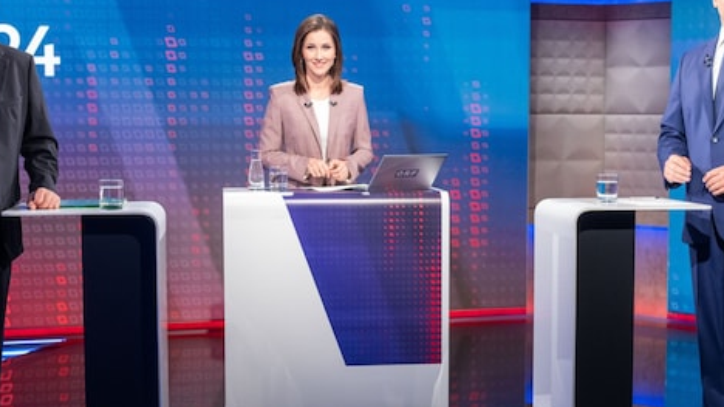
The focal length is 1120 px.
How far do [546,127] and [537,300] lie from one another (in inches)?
149

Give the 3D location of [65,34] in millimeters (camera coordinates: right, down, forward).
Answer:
(-1658, -942, 6329)

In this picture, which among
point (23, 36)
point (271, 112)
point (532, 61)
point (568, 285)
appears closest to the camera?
point (568, 285)

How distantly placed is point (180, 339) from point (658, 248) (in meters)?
3.22

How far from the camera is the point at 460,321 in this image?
271 inches

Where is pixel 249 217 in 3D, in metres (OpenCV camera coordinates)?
(-0.42, 0.05, 4.17)

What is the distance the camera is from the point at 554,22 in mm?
7474

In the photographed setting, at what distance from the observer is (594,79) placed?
297 inches

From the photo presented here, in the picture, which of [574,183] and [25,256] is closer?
[25,256]

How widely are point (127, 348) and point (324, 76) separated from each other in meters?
1.98

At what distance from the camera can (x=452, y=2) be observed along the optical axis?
6854mm

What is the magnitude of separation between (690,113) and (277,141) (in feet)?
6.18

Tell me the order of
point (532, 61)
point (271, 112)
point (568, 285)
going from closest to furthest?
1. point (568, 285)
2. point (271, 112)
3. point (532, 61)

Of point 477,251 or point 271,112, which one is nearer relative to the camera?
point 271,112

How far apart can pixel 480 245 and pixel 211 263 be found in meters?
1.67

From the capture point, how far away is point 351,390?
4.28 meters

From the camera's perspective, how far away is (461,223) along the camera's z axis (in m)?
6.91

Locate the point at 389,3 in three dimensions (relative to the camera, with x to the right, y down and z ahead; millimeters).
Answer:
(163, -1193, 6747)

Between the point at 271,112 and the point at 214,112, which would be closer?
the point at 271,112

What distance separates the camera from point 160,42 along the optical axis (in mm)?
6448

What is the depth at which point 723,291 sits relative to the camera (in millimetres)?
3872

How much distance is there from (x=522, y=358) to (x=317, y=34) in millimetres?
2135

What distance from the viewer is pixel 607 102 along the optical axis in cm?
753
